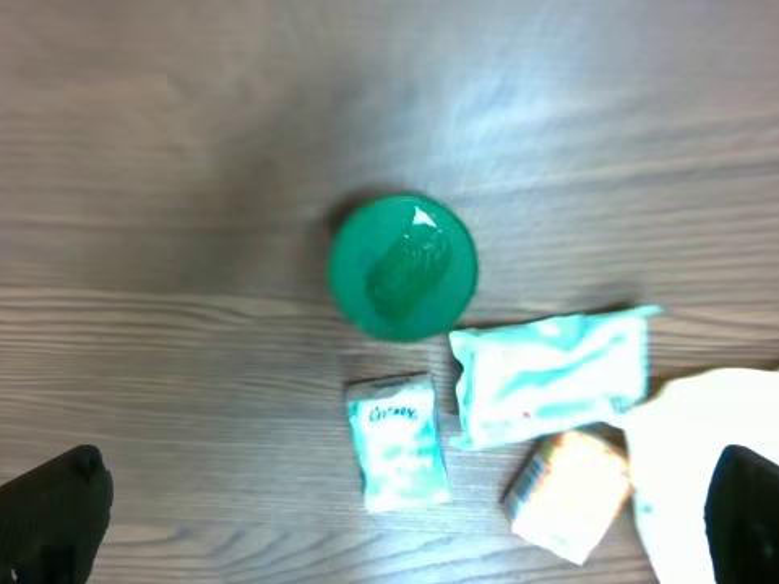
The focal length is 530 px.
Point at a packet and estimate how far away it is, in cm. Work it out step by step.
Pixel: (391, 404)
Opposite edges: (387, 378), (407, 506)
Size in the image = √((407 − 387)² + (506 − 378)²) = 130 px
Actual size ≈ 7.7 cm
Depth = focal length × actual size ÷ size in the image = 530 × 7.7 ÷ 130 = 31.4 cm
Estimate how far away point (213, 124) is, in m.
0.292
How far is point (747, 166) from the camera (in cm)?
29.7
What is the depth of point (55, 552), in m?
0.073
